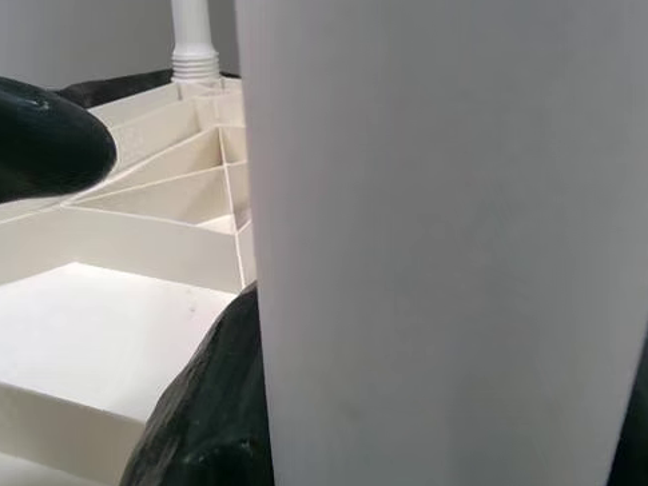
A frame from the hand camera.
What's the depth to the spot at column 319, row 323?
around 5.4 cm

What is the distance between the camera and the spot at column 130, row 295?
around 25.8 cm

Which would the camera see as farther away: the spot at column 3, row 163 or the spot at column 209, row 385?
the spot at column 3, row 163

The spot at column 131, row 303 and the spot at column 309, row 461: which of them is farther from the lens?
the spot at column 131, row 303

